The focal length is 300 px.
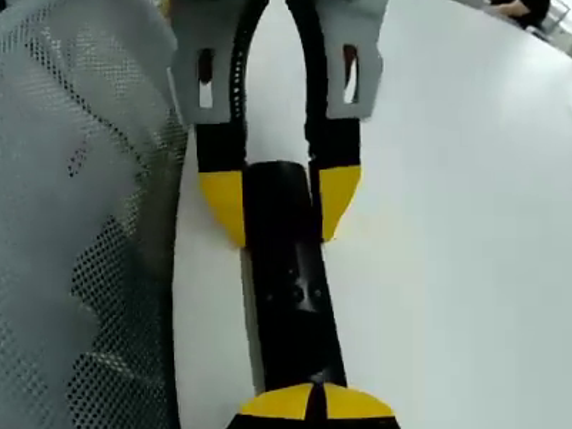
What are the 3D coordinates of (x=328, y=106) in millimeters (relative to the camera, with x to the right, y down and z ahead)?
(18, -48, 126)

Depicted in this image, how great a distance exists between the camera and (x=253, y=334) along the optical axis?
0.463ft

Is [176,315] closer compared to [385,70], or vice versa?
[176,315]

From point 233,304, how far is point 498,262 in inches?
6.84

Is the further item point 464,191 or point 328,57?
point 464,191

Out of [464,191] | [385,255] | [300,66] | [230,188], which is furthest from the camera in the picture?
[300,66]

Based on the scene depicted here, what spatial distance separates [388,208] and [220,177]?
0.108m

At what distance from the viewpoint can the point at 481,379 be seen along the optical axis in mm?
127

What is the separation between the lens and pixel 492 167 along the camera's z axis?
21.4 centimetres

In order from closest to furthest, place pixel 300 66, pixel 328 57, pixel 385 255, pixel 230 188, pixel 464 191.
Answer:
pixel 328 57 → pixel 230 188 → pixel 385 255 → pixel 464 191 → pixel 300 66

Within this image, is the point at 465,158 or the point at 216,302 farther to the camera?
the point at 465,158

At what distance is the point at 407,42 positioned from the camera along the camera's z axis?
32.6cm

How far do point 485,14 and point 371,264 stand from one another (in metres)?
0.820

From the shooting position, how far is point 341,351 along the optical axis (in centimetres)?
13.9

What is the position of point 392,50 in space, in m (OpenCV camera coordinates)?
(0.122, -0.199, 0.305)

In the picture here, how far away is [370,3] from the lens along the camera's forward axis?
0.102 metres

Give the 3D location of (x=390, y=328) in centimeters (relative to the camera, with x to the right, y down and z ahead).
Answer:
(5.5, 6.0, 14.5)

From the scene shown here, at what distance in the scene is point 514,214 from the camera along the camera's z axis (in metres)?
0.190

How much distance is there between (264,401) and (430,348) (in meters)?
0.104

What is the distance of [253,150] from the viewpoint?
20.6 centimetres

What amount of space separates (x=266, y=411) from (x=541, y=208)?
0.880ft

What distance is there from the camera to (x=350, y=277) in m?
0.160

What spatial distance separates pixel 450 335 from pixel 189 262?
15.3 cm
